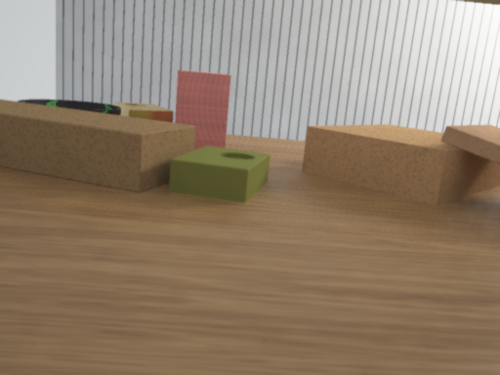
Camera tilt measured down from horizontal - 13 deg
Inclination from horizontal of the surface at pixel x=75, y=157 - 90 deg
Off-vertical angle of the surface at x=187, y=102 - 0 deg
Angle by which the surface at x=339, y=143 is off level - 90 deg
